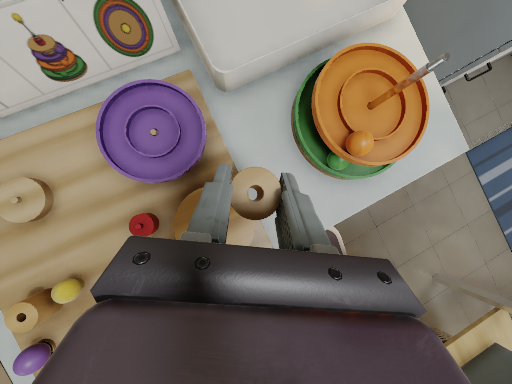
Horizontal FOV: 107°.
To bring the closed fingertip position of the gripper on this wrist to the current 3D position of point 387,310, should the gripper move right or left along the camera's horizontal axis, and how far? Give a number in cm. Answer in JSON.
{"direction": "right", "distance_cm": 4.0}

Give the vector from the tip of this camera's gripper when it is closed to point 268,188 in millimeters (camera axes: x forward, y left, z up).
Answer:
(-17, -10, -4)

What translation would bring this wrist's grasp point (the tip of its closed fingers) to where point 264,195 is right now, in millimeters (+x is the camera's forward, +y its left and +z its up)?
(-18, -7, -9)

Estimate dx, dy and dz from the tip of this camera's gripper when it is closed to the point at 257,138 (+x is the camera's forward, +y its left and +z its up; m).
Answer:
(0.173, -0.004, 0.085)

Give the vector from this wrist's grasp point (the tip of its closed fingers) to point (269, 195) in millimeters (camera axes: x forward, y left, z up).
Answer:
(-17, -11, -9)

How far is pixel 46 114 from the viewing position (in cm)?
29.1

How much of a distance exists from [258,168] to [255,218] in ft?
0.116

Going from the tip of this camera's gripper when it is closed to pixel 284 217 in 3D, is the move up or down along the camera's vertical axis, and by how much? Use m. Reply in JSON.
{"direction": "down", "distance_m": 0.023}

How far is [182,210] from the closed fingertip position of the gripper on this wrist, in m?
0.170

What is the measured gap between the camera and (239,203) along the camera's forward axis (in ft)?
0.437

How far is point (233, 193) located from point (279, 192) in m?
0.033

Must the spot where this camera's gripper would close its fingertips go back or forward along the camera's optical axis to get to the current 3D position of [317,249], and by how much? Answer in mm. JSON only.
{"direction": "back", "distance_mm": 71}

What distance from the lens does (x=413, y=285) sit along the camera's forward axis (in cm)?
125.1

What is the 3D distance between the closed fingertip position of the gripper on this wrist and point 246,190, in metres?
0.021

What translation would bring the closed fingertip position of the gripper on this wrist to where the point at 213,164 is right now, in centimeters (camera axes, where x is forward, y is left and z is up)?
(15.6, 6.7, 3.8)

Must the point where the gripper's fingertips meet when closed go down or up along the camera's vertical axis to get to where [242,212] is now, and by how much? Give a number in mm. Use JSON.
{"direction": "down", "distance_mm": 21}

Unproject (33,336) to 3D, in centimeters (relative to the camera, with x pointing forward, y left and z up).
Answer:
(27.5, 32.0, -20.8)

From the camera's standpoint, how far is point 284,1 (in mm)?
334

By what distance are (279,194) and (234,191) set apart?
1.26 inches

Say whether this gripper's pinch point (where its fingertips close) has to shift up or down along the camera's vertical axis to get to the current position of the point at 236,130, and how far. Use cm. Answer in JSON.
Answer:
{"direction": "up", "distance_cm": 9.7}
